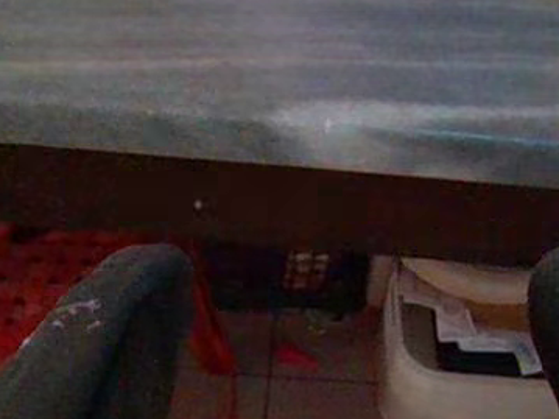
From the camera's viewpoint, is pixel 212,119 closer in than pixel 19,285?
Yes

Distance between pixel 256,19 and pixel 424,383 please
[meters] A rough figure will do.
Around 0.65 m.

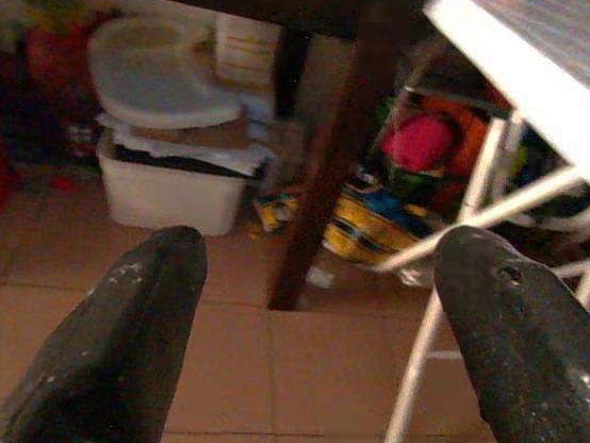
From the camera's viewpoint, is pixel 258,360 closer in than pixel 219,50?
Yes

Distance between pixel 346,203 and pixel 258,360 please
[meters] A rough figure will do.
Around 0.40 m.

